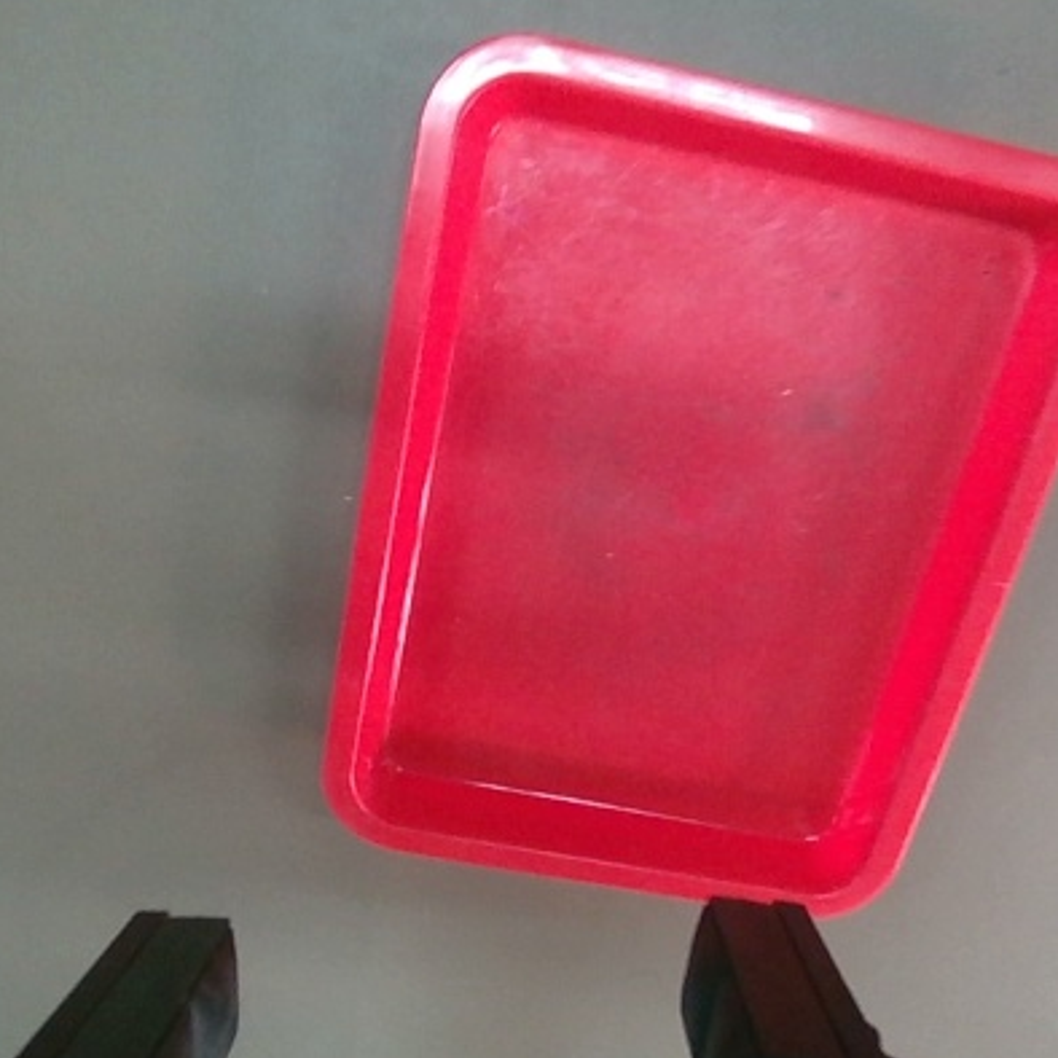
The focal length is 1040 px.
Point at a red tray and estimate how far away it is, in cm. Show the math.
Location: (739, 353)
Endpoints: (617, 881), (799, 99)
Size in pixels = sqrt((799 - 617)^2 + (881 - 99)^2) = 803 px
Actual size ≈ 32.8 cm
Depth = focal length * actual size / size in pixels = 1040 * 32.8 / 803 = 42.5 cm
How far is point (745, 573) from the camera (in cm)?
45.0
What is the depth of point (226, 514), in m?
0.443
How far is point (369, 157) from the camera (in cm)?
39.1
